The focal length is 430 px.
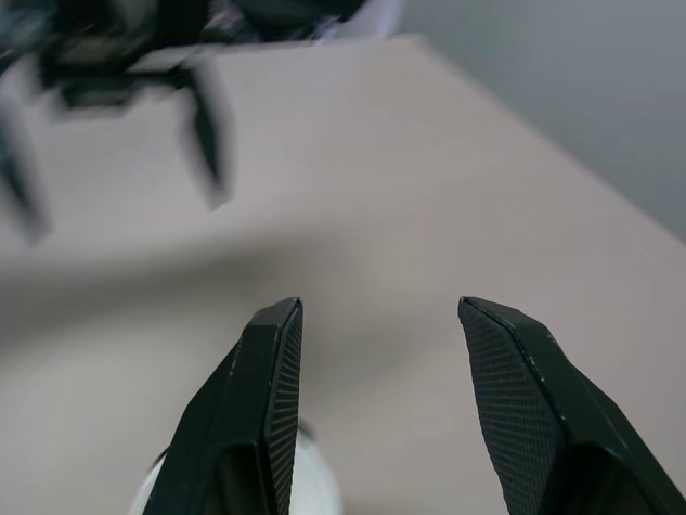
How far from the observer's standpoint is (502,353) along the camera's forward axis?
0.08 meters

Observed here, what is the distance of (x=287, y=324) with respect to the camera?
8.0 centimetres

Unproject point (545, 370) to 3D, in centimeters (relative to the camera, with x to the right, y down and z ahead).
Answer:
(3.3, 1.8, 6.8)

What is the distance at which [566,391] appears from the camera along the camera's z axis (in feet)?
0.21

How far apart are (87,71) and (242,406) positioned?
19.3 cm

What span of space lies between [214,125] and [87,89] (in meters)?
0.06

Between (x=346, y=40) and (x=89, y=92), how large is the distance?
0.69 metres

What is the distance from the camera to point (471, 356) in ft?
0.32

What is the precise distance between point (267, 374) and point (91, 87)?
0.19m

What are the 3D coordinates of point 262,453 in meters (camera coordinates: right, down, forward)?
(-0.011, 0.028, 0.060)

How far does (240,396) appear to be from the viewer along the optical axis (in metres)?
0.07

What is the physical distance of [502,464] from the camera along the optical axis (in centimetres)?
7.9

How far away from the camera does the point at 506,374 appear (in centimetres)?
7.7

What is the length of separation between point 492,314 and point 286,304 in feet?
0.14

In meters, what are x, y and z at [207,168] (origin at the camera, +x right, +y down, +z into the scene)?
(-0.071, -0.047, 0.224)

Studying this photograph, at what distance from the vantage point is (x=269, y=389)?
0.216 feet

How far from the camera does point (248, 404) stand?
0.208ft
